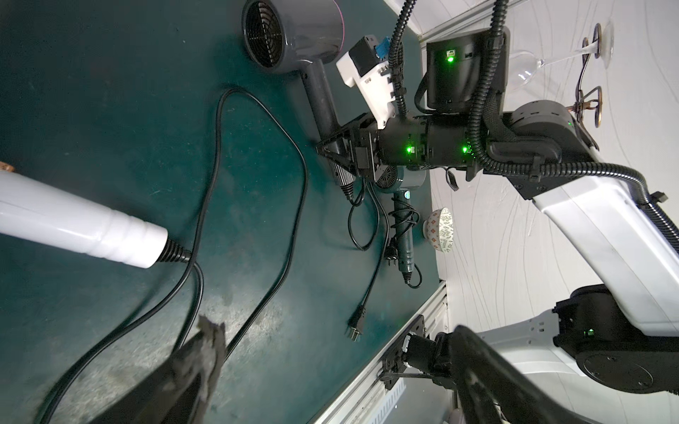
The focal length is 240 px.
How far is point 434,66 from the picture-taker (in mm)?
208

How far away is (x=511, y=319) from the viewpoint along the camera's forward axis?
68.0 centimetres

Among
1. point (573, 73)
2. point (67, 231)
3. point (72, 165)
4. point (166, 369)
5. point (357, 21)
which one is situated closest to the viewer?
point (166, 369)

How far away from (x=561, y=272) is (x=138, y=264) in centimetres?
84.3

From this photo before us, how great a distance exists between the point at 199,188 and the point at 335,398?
36.6cm

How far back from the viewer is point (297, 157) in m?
0.34

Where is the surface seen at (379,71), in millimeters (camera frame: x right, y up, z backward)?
(45, 127, -242)

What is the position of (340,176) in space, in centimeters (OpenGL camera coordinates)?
(0.6, 3.8, -34.4)

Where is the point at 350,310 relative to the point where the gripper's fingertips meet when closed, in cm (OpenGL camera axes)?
(2.6, -12.4, -32.5)

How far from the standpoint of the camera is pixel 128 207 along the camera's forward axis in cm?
20.4

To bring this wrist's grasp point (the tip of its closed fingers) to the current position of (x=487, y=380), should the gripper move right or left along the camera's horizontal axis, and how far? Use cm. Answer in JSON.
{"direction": "right", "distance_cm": 4.7}

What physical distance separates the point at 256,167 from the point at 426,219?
0.55 metres

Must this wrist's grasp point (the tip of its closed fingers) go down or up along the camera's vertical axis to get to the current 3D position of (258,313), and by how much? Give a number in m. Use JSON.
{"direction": "down", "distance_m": 0.072}

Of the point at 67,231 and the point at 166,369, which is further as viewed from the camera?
the point at 67,231

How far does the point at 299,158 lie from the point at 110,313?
247 millimetres

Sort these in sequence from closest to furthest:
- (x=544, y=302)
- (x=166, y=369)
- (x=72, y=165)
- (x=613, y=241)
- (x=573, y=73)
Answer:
(x=166, y=369) < (x=72, y=165) < (x=613, y=241) < (x=573, y=73) < (x=544, y=302)

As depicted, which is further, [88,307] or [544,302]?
[544,302]

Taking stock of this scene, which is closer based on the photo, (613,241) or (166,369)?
(166,369)

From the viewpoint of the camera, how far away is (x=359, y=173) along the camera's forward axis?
29.3cm

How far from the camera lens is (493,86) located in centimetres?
20.3

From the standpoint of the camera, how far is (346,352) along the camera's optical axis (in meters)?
0.41

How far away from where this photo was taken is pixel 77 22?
0.605 feet

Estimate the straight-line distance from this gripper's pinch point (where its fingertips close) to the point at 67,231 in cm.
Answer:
18.6

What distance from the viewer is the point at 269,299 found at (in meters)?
0.30

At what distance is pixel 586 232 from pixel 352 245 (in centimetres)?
29.6

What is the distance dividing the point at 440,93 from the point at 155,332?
328 mm

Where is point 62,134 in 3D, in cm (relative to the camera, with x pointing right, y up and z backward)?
(-20.4, 4.9, -17.8)
